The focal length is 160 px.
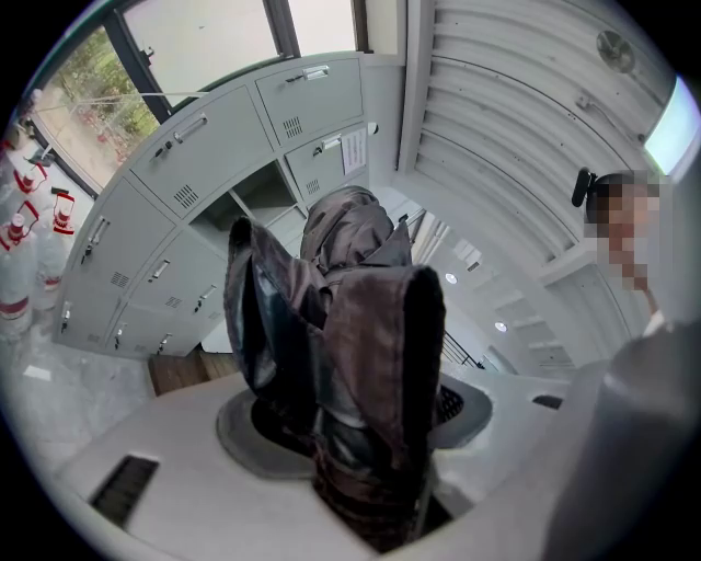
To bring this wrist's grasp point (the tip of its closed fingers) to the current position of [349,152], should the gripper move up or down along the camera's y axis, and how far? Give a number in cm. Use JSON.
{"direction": "up", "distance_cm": 66.9}

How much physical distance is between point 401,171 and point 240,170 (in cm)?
172.5

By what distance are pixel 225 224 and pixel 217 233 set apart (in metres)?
0.11

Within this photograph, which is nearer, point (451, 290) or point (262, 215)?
point (262, 215)

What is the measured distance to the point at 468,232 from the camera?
141.3 centimetres

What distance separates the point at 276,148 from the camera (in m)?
0.48

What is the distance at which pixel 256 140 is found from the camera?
41.7 cm

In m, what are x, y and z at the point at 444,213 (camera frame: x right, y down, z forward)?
(0.951, -0.680, 1.515)

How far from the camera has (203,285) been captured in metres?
0.65

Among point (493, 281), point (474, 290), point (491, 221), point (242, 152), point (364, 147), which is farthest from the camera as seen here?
point (474, 290)

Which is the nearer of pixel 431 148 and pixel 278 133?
pixel 278 133

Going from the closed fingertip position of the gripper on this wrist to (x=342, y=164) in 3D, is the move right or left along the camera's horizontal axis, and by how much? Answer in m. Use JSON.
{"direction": "left", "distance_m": 0.056}

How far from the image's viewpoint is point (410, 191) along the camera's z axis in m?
1.67

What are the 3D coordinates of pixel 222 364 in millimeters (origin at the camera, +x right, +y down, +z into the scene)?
(-1010, 672, 1015)

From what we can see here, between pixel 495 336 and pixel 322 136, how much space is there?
6.92 m

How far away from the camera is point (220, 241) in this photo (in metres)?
0.68

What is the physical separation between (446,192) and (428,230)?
3414 millimetres

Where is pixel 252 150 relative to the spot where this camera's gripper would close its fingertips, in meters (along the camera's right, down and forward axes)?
(-0.351, -0.496, 0.324)

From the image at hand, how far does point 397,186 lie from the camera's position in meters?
1.74

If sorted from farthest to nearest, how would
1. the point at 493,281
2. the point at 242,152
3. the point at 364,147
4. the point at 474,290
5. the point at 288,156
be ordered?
the point at 474,290
the point at 493,281
the point at 364,147
the point at 288,156
the point at 242,152

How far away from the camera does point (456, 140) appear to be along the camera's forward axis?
107.3 centimetres

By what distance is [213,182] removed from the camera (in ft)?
1.36

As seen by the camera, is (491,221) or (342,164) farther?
(491,221)

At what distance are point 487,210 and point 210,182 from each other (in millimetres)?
2041

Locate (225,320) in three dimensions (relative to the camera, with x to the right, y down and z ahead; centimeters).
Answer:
(-83.4, 27.5, 91.5)

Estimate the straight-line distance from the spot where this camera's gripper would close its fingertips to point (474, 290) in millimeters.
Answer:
5853

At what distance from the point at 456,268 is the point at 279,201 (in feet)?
17.57
